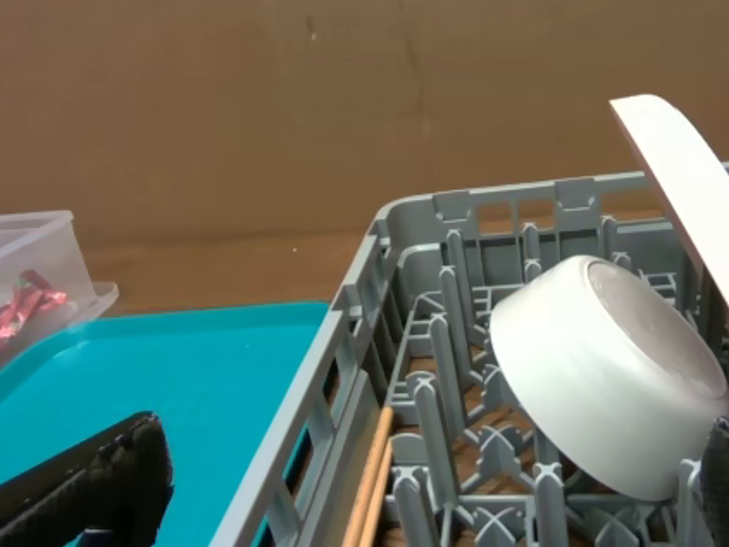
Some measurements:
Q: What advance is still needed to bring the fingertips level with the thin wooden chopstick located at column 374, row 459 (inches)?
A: 6.3 in
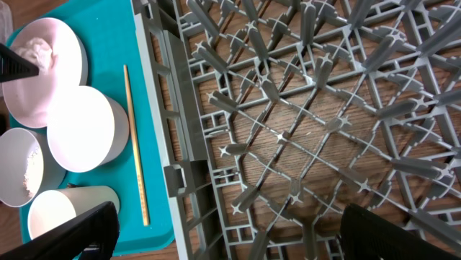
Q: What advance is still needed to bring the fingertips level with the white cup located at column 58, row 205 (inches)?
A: 5.6 in
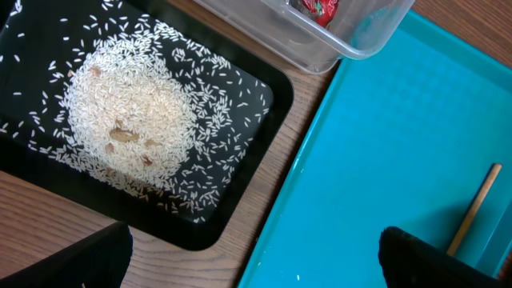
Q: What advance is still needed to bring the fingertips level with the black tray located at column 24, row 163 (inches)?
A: 5.2 in
